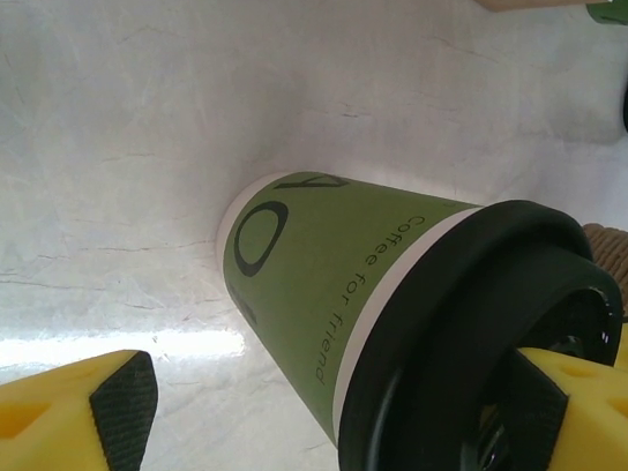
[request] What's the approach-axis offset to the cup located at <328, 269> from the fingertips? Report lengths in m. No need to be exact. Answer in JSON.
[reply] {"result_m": 0.03}
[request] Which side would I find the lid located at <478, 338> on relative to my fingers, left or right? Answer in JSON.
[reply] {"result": "right"}
